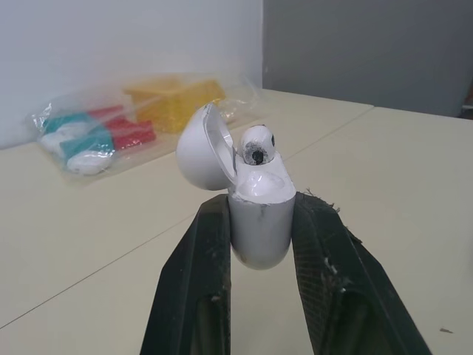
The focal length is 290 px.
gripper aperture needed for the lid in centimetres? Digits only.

1.7

